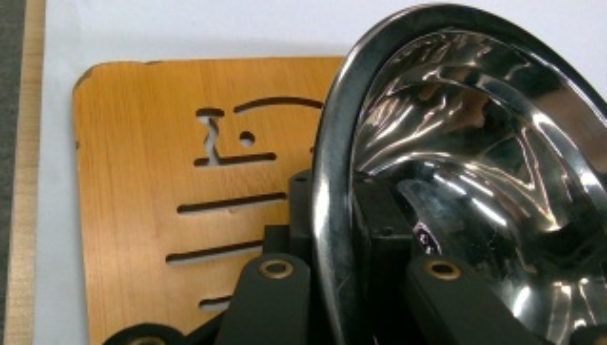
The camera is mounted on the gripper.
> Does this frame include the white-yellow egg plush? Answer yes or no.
No.
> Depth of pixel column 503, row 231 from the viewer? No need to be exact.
Approx. 6 in.
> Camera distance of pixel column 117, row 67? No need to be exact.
Approx. 6 in.
